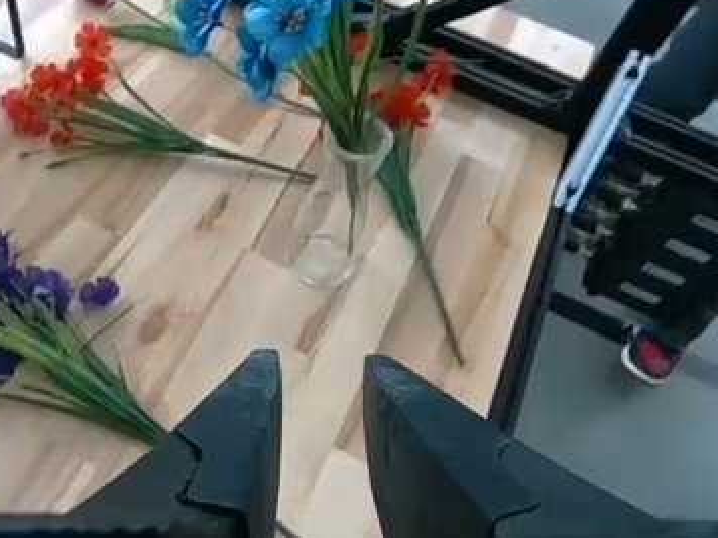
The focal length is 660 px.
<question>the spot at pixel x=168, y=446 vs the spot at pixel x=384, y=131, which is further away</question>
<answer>The spot at pixel x=384, y=131.</answer>
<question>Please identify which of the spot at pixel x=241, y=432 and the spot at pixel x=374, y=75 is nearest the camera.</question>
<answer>The spot at pixel x=241, y=432.</answer>
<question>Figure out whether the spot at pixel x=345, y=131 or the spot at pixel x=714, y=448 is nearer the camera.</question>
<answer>The spot at pixel x=345, y=131.</answer>
